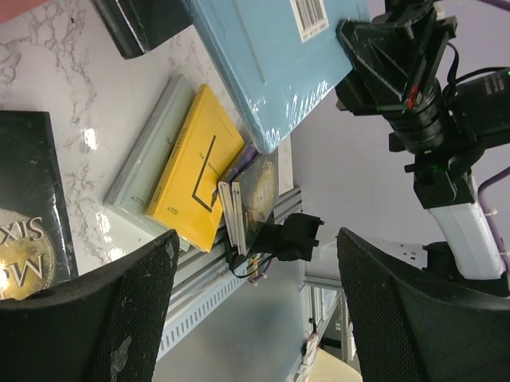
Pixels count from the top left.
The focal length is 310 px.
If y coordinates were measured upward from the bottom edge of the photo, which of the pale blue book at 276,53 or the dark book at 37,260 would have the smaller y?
the dark book
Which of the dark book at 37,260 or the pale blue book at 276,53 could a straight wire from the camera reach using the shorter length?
the pale blue book
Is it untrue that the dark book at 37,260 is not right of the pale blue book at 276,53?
no
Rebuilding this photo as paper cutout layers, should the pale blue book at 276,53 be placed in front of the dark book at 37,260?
yes
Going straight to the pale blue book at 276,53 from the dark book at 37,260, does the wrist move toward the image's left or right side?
right
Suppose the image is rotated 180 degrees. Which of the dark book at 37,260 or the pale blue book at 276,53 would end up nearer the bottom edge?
the pale blue book
